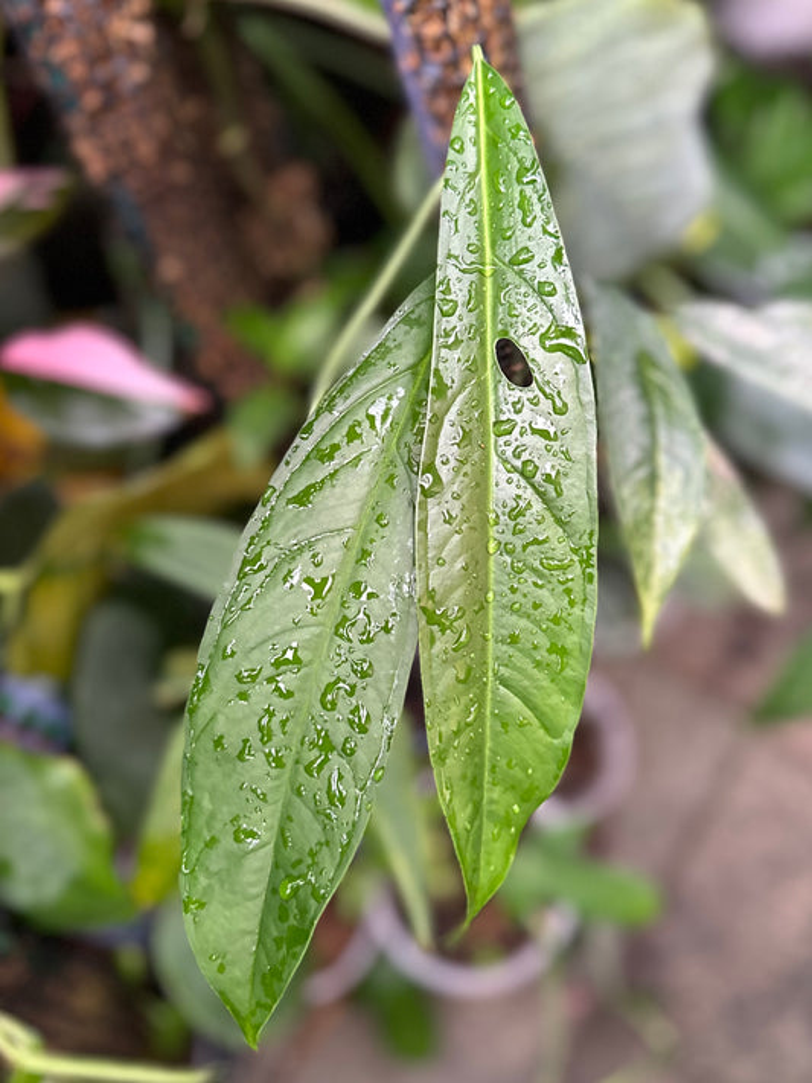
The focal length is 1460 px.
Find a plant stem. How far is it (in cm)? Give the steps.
Location: (375, 296)
Edges: (311, 412), (439, 180)
Span in the image = sqrt((439 - 311)^2 + (412 - 180)^2) = 265 px
Actual span ≈ 6.0 cm
Distance = focal length * actual span / span in the image = 1460 * 6.0 / 265 = 33.1 cm
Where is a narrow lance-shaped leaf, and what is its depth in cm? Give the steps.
Location: (503, 494)
Edges: (479, 908), (503, 86)
Span in the image = sqrt((503 - 479)^2 + (908 - 86)^2) = 822 px
Actual span ≈ 15.2 cm
Distance = focal length * actual span / span in the image = 1460 * 15.2 / 822 = 27.0 cm
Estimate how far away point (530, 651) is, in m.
0.268
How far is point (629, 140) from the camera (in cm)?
46.1
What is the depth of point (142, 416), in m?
0.465
